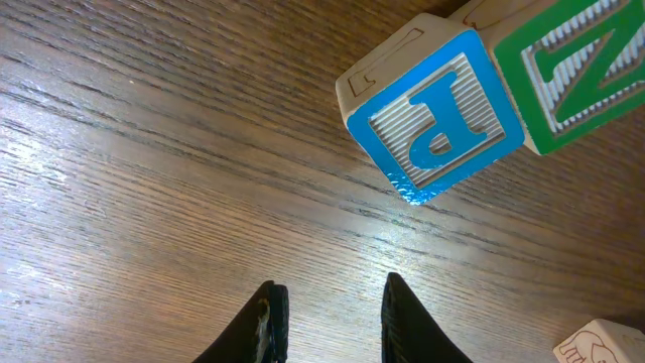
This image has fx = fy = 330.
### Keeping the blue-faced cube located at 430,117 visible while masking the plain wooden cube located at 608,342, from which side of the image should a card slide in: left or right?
right

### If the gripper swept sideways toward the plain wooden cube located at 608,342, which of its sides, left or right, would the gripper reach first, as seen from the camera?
left

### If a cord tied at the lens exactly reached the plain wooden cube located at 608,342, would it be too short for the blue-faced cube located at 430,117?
no

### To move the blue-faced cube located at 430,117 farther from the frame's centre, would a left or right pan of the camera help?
left

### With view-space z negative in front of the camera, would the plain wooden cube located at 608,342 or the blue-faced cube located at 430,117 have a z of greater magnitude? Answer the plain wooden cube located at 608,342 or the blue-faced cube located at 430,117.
the plain wooden cube

